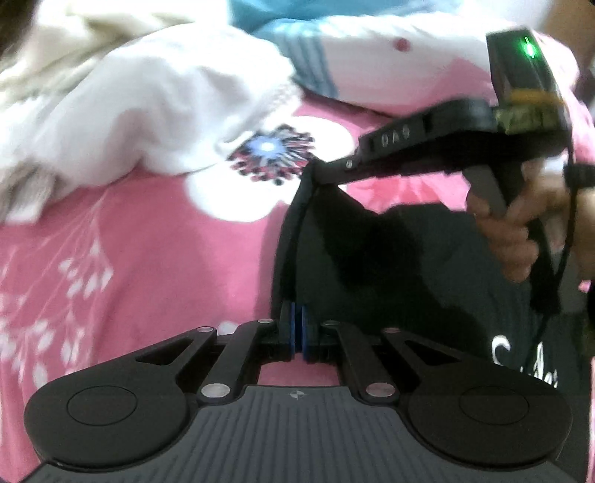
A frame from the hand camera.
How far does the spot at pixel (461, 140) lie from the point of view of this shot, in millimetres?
115 mm.

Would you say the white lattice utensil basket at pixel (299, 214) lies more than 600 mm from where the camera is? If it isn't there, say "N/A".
N/A

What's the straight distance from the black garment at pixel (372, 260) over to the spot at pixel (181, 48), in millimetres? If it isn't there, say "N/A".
289 mm.

